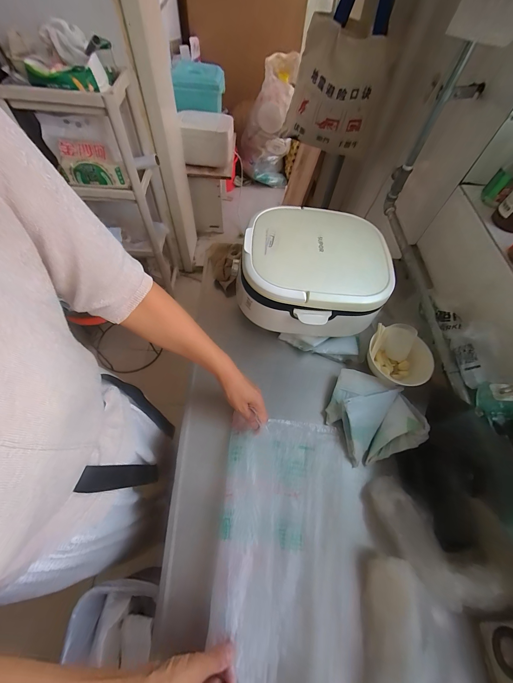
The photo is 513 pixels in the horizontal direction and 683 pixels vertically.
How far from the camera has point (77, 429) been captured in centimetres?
25.3

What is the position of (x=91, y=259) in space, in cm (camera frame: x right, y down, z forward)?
(-16.6, -8.2, 27.1)

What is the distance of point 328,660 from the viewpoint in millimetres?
405

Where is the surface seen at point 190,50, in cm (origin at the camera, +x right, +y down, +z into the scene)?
(-41.7, -183.5, 169.6)

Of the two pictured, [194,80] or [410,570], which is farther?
[194,80]

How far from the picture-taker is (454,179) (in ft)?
3.146

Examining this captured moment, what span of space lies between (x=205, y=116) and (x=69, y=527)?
1.834 m

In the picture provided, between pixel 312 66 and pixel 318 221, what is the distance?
594mm

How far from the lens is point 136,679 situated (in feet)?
0.951

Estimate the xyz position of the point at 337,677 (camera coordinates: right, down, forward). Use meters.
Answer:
(0.120, 0.501, 0.402)

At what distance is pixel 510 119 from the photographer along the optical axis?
51.4 centimetres

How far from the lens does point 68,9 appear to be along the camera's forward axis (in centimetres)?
78.1

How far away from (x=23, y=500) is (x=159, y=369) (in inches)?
52.36

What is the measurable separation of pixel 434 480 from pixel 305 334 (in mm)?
407

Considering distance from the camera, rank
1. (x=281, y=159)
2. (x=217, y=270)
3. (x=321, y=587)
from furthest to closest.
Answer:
(x=281, y=159) → (x=217, y=270) → (x=321, y=587)

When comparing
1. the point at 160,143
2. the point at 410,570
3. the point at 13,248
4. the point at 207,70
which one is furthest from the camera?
the point at 207,70

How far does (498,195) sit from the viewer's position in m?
0.543

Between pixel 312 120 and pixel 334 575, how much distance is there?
4.051 ft

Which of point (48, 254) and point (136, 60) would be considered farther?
point (136, 60)

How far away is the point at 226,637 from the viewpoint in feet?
1.186

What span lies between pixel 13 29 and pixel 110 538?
54.23 inches

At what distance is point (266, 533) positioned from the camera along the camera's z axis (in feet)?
1.379

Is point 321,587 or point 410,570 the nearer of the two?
point 410,570
